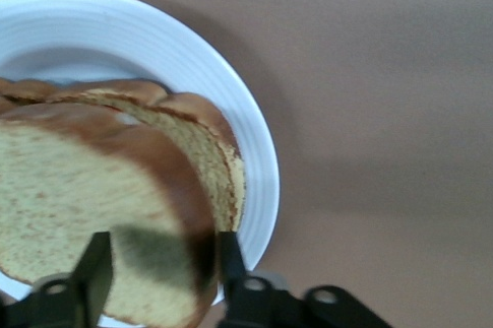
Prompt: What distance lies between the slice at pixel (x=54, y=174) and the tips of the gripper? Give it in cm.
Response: 5.7

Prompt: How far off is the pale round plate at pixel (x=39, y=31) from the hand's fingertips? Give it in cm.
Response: 12.2

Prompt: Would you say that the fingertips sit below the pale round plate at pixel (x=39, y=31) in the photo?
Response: yes

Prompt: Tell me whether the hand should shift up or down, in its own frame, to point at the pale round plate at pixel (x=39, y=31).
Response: up

